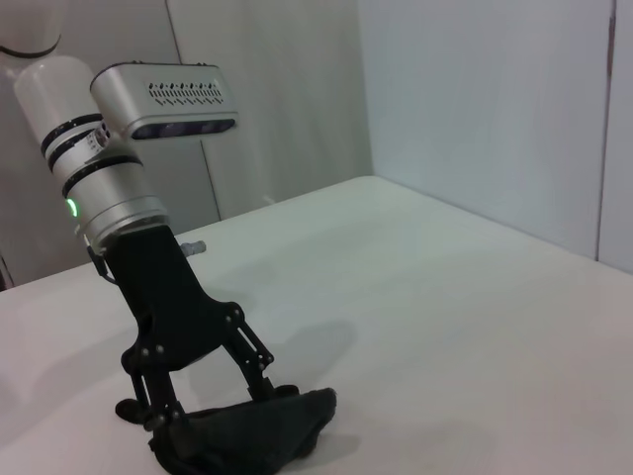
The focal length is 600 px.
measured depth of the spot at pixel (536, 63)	57.7 centimeters
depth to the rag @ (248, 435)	39.4 centimeters
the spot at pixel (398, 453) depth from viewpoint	40.5 centimeters
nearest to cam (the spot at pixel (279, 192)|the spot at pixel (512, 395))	the spot at pixel (512, 395)
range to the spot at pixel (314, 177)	144.7 centimeters
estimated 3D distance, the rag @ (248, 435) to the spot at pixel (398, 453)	10.1 centimeters
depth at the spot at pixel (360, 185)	87.7 centimeters
